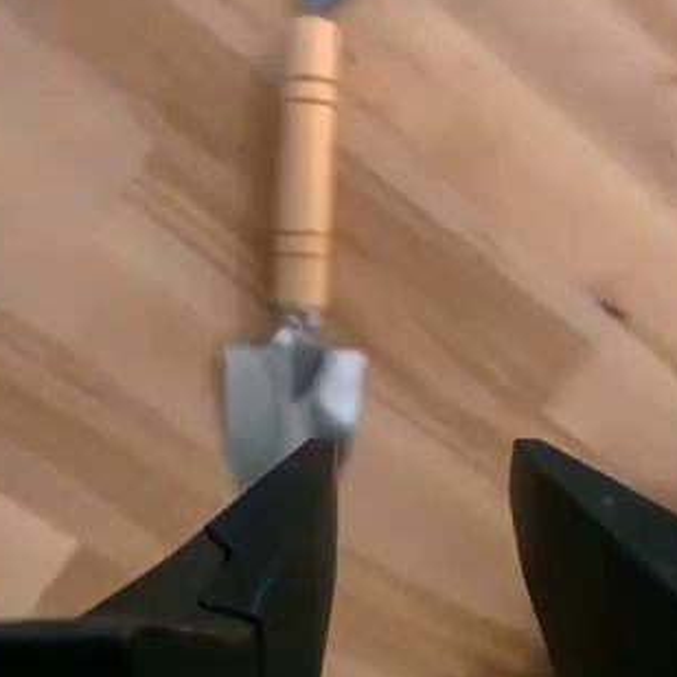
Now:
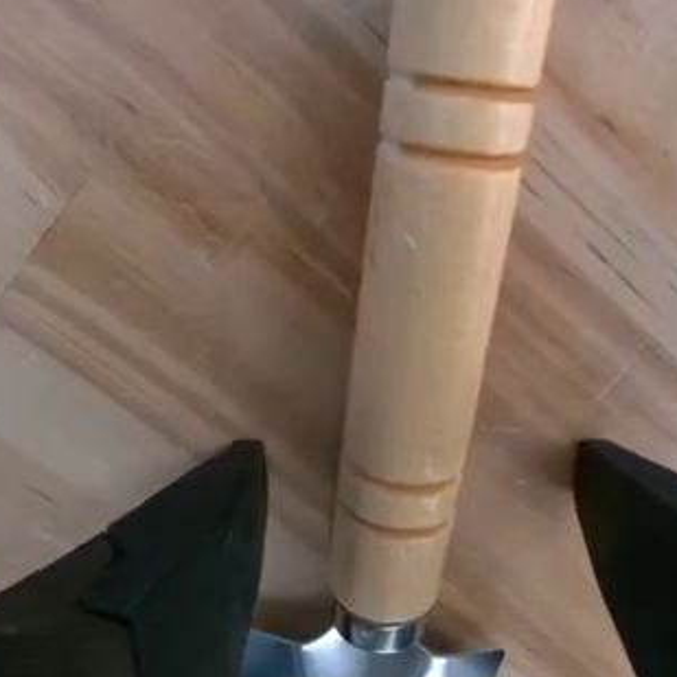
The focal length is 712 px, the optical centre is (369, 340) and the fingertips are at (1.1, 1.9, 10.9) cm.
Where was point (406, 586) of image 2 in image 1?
[310, 284]
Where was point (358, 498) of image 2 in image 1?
[276, 243]
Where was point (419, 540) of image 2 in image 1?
[313, 259]
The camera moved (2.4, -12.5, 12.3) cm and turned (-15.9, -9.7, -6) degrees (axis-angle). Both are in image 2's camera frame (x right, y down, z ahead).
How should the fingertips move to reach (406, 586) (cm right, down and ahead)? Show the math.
In image 1: (310, 284)
Lens distortion: small
Corrected for the turn = (310, 284) rotated by (15.9, 9.7, 6) degrees = (449, 75)
Parallax in y = 75 - 586 = -511 px
Pixels from centre = 75 - 340 = -265 px
Depth = (focal length · move down - pixels from centre · move ahead) / parallax = (712 · (-12.5) - (-265) · 12.3) / (-511) = (-8900 - (-3259.5)) / (-511) = -5640.5 / (-511) = 11.0 cm
Right of the camera = (x - centre x) · depth / focal length = (406 - 369) · 11.0 / 712 = 0.6 cm
Down from the camera = (y - centre y) · depth / focal length = (586 - 340) · 11.0 / 712 = 3.8 cm
From the fingertips = (right, down, depth) - fingertips = (0.6, 3.8, 11.0) - (1.1, 1.9, 10.9) = (-0.5, 1.9, 0.1) cm
Is that point where the fingertips would close? no
